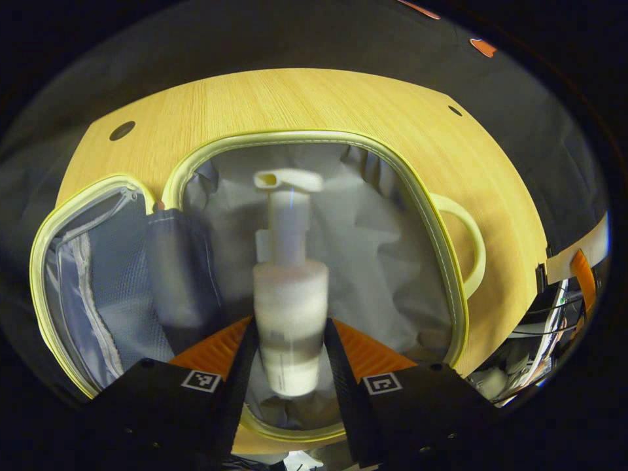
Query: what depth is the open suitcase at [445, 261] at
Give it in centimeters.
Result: around 17.1 centimeters
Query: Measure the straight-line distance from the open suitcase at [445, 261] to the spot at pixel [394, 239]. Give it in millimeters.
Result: around 65 millimeters
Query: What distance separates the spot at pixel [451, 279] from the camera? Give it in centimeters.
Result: around 16.4 centimeters
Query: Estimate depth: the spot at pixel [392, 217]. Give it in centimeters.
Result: around 22.2 centimeters
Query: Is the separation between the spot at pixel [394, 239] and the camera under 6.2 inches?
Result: no
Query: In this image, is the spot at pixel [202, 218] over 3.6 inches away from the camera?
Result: yes
